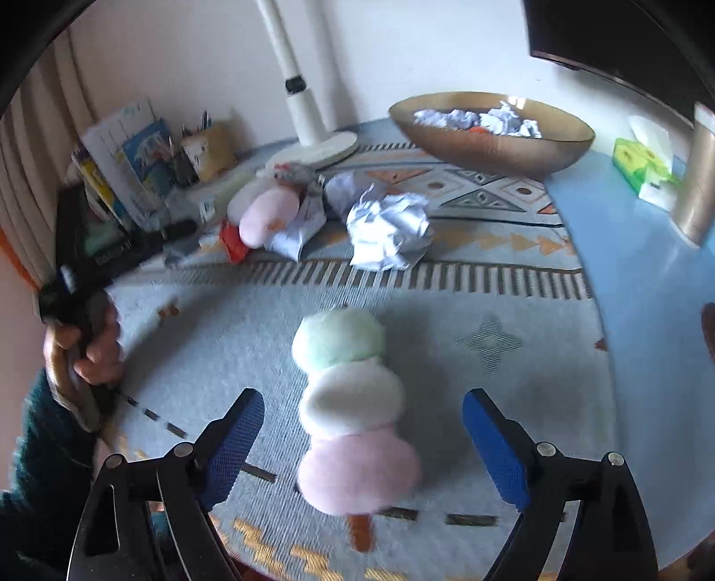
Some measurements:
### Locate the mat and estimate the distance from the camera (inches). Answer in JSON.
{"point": [529, 391], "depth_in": 5}

